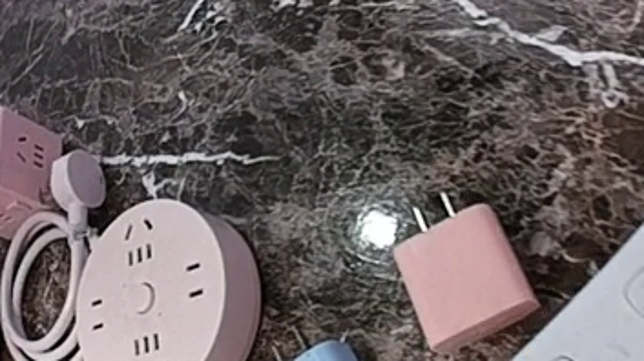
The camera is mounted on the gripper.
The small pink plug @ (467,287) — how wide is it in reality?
4.1 cm

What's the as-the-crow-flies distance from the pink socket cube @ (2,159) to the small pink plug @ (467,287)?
28.5 cm

